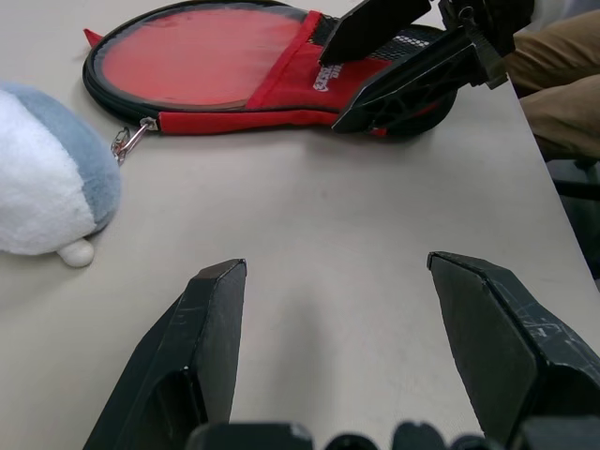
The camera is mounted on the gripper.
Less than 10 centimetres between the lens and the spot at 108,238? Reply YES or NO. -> NO
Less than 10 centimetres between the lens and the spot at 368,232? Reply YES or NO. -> NO
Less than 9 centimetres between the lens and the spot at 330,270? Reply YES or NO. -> NO
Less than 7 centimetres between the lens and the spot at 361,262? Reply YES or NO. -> NO
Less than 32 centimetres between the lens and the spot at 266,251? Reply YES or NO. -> YES
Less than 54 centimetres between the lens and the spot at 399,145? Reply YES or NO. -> YES
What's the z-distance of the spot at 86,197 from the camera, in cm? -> 15.5
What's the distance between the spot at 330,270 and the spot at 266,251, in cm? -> 3.1
